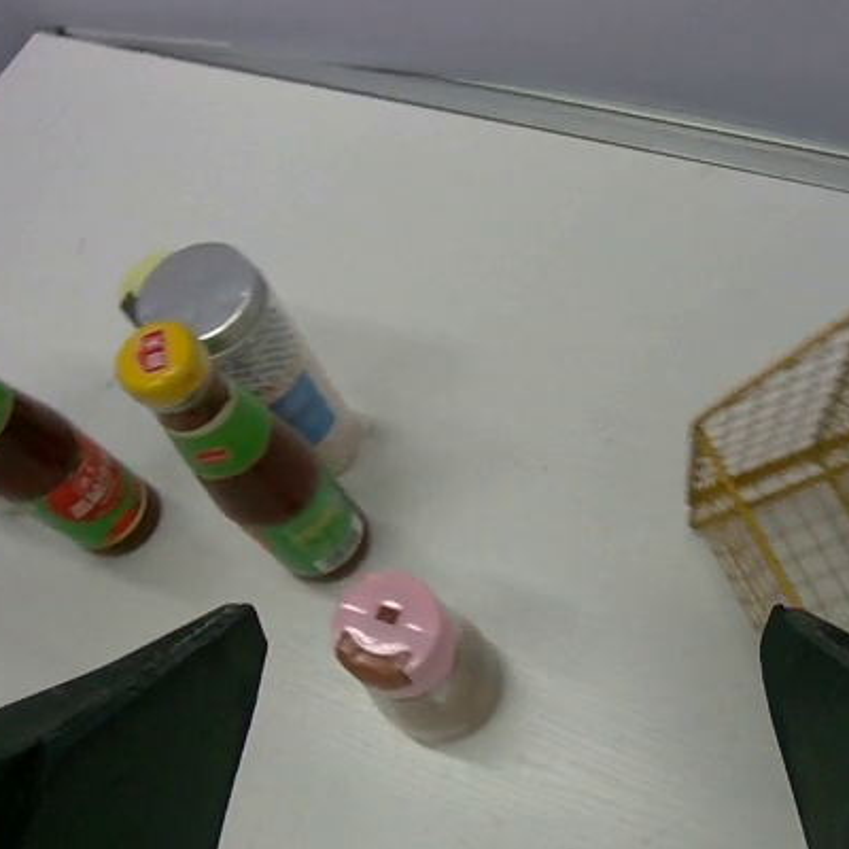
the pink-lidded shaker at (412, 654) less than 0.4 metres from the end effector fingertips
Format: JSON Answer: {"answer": true}
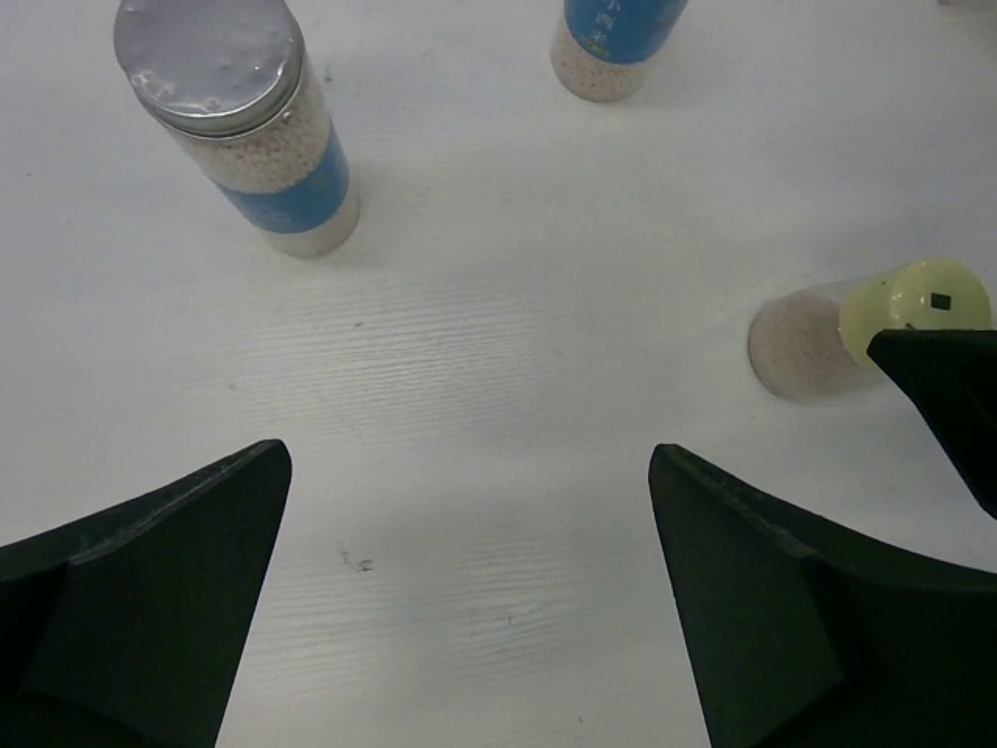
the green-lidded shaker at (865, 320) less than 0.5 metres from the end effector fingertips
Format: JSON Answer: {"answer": true}
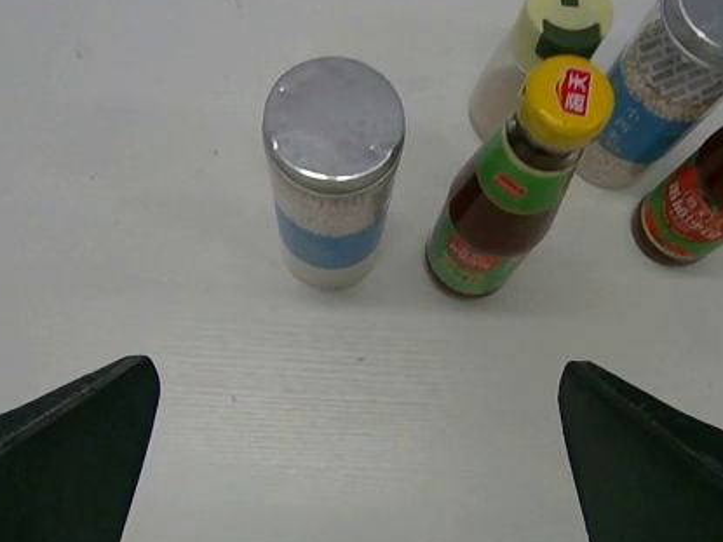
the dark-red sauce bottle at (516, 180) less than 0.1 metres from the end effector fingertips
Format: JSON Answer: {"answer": false}
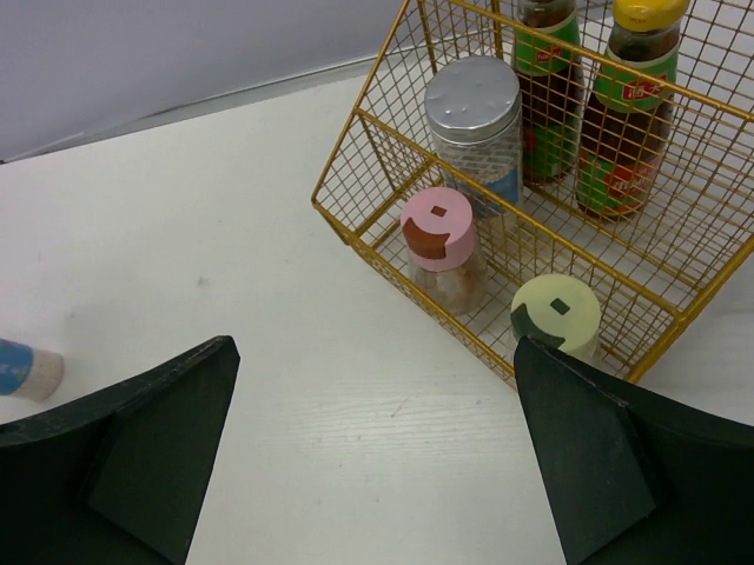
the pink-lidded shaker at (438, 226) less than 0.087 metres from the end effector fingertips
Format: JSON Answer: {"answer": false}
